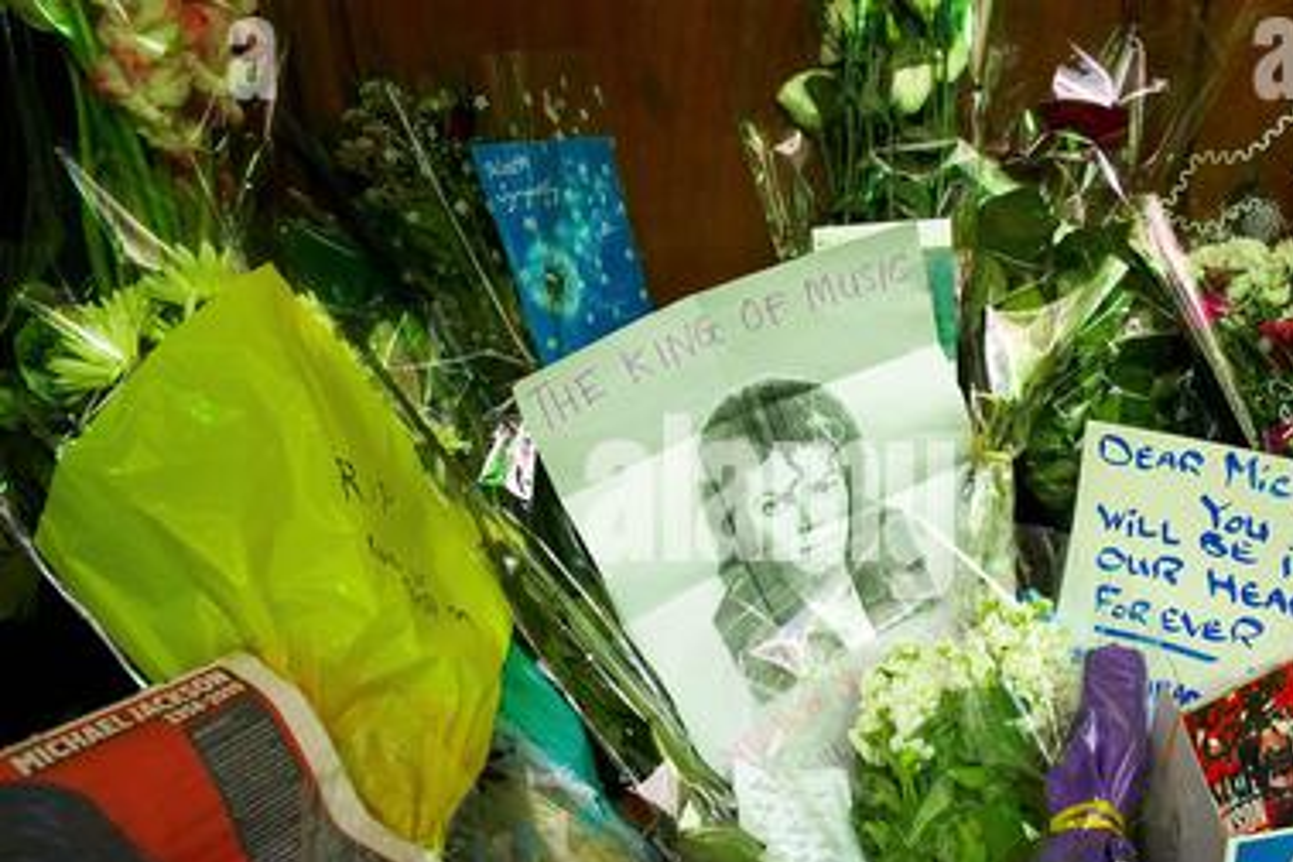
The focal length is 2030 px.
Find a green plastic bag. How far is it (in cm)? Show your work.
Position in the image: (292, 545)
Edges: (141, 367), (477, 771)
Size in pixels = sqrt((477 - 141)**2 + (771 - 367)**2) = 525 px
Physical size ~ 31.5 cm
Distance from the camera = focal length * physical size / size in pixels = 2030 * 31.5 / 525 = 121.8 cm
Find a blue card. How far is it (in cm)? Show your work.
Position in the image: (566, 237)
Edges: (535, 141), (596, 340)
Size in pixels = sqrt((596 - 535)**2 + (340 - 141)**2) = 208 px
Physical size ~ 14.8 cm
Distance from the camera = focal length * physical size / size in pixels = 2030 * 14.8 / 208 = 144.4 cm
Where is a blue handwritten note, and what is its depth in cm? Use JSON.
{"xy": [1236, 569], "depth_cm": 135.4}
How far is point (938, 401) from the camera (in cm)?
142.2
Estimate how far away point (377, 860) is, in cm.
113.6
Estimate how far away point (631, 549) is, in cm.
137.7
